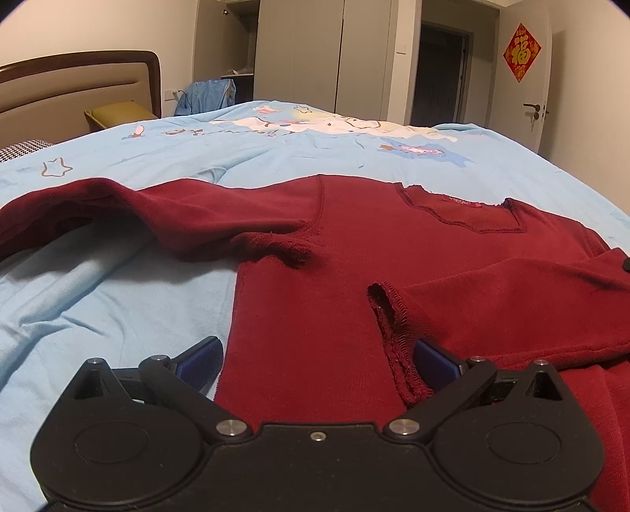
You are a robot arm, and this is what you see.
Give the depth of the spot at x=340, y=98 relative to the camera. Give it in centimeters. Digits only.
239.6
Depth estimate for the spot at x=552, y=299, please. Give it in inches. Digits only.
6.8
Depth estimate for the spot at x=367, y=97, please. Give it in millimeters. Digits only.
2347
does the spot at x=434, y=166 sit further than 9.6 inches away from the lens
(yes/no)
yes
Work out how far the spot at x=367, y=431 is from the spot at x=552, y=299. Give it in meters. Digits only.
0.199
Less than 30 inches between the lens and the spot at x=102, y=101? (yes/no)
no
